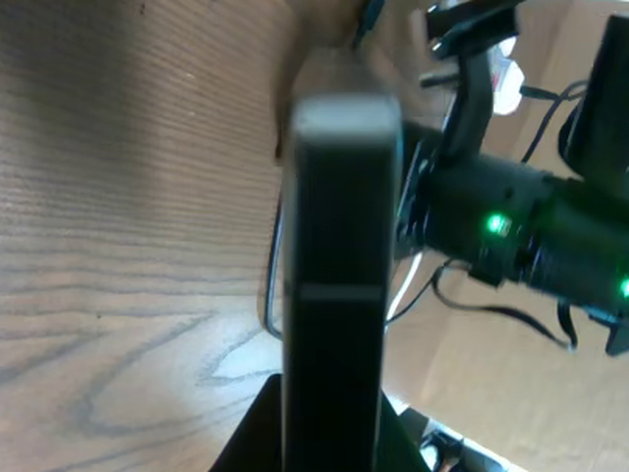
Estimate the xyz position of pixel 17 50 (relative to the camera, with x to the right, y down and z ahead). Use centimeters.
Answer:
(-9.7, -6.1, 16.5)

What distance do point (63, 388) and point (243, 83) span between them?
0.559 ft

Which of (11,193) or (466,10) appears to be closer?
(11,193)

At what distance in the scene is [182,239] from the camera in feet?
0.872

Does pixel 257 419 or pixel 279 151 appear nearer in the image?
pixel 257 419

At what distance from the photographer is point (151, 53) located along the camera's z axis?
20.7 centimetres

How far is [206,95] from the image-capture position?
242 mm

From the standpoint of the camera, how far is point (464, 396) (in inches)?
37.65

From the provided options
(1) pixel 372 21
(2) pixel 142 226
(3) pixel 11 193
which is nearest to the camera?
(3) pixel 11 193

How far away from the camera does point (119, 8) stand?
0.617ft

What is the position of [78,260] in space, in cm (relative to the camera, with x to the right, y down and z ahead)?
(-10.0, 1.0, 21.5)

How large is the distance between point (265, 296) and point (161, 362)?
3.65 inches

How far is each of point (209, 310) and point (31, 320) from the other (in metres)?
0.115

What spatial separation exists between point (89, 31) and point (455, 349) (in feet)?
2.984

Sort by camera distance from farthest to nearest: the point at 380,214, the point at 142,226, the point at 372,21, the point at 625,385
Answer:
the point at 625,385 → the point at 372,21 → the point at 142,226 → the point at 380,214

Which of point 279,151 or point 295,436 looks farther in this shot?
point 279,151

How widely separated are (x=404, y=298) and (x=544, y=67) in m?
0.541

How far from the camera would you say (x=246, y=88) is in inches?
10.33

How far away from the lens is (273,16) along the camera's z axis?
0.259 metres

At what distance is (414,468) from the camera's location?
6.2 cm

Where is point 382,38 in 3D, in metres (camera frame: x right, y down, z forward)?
(0.049, -0.144, 0.362)

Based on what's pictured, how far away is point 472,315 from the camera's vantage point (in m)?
0.956

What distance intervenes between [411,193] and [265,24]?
0.378 feet
